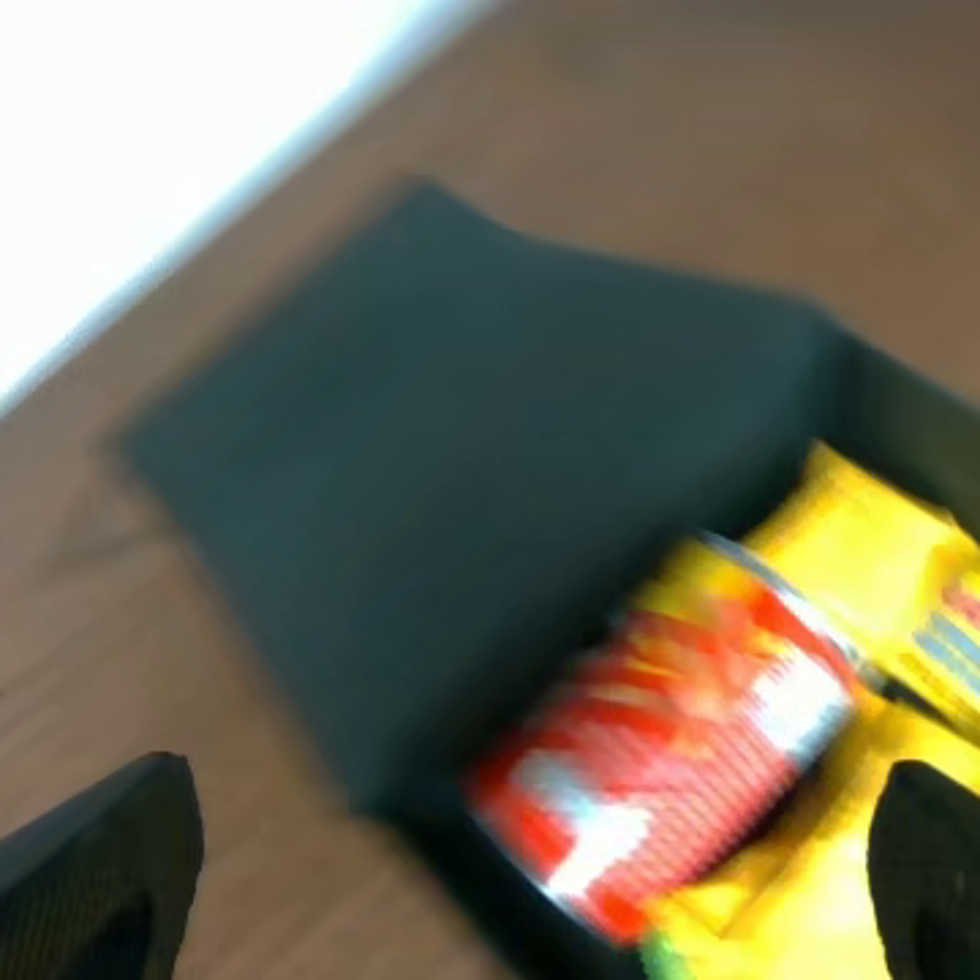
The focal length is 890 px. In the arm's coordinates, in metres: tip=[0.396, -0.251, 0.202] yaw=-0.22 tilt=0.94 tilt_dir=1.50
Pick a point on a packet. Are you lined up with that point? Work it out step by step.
Packet: at (681, 725)
Where the gripper would land, going straight down: (641, 884)
Offset right in the image ≈ 0.013 m
Offset up in the image ≈ 0.038 m
Image right, in the arm's axes = (cos(yaw), sin(yaw)) = (cos(-0.22), sin(-0.22)) = (0.976, -0.218)
Image up, in the arm's axes = (-sin(yaw), cos(yaw)) = (0.218, 0.976)
Move = offset right × image right + offset up × image up = 0.013 × (0.976, -0.218) + 0.038 × (0.218, 0.976) = (0.021, 0.034) m
Goal = tip + move = (0.396, -0.251) + (0.021, 0.034) = (0.417, -0.217) m
Length of the move = √(0.021² + 0.034²) = 0.040 m
Lined up (within 0.02 m)? 0.040 ≥ 0.02, so no
